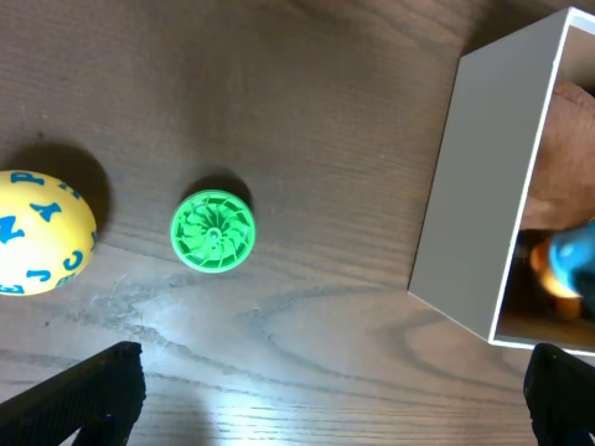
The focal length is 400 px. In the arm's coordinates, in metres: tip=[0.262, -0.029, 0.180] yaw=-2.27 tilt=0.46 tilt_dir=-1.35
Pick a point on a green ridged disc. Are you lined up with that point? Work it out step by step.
Green ridged disc: at (213, 232)
Going straight down, the gripper lands at: (250, 252)
Error right in the picture ≈ -0.022 m
Error up in the picture ≈ 0.014 m
Picture right, in the arm's axes = (cos(yaw), sin(yaw)) = (cos(-2.27), sin(-2.27)) = (-0.644, -0.765)
Picture up, in the arm's axes = (-sin(yaw), cos(yaw)) = (0.765, -0.644)
Move = error right · picture right + error up · picture up = -0.022 · (-0.644, -0.765) + 0.014 · (0.765, -0.644) = (0.025, 0.008) m
Goal = tip + move = (0.262, -0.029) + (0.025, 0.008) = (0.287, -0.021) m
Length of the move = √(0.025² + 0.008²) = 0.026 m
Lined up (within 0.02 m)? 0.026 ≥ 0.02, so no
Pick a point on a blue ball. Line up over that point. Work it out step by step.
Blue ball: at (591, 253)
Going straight down, the gripper lands at: (250, 252)
Error right in the picture ≈ 0.205 m
Error up in the picture ≈ 0.004 m
Picture right, in the arm's axes = (cos(yaw), sin(yaw)) = (cos(-2.27), sin(-2.27)) = (-0.644, -0.765)
Picture up, in the arm's axes = (-sin(yaw), cos(yaw)) = (0.765, -0.644)
Move = error right · picture right + error up · picture up = 0.205 · (-0.644, -0.765) + 0.004 · (0.765, -0.644) = (-0.129, -0.159) m
Goal = tip + move = (0.262, -0.029) + (-0.129, -0.159) = (0.133, -0.188) m
Length of the move = √((-0.129)² + (-0.159)²) = 0.205 m
Already lined up (within 0.02 m)? 0.205 ≥ 0.02, so no
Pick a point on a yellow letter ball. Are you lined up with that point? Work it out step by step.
Yellow letter ball: at (15, 232)
Going straight down, the gripper lands at: (250, 252)
Error right in the picture ≈ -0.113 m
Error up in the picture ≈ 0.019 m
Picture right, in the arm's axes = (cos(yaw), sin(yaw)) = (cos(-2.27), sin(-2.27)) = (-0.644, -0.765)
Picture up, in the arm's axes = (-sin(yaw), cos(yaw)) = (0.765, -0.644)
Move = error right · picture right + error up · picture up = -0.113 · (-0.644, -0.765) + 0.019 · (0.765, -0.644) = (0.087, 0.074) m
Goal = tip + move = (0.262, -0.029) + (0.087, 0.074) = (0.349, 0.045) m
Length of the move = √(0.087² + 0.074²) = 0.114 m
Lined up (within 0.02 m)? 0.114 ≥ 0.02, so no
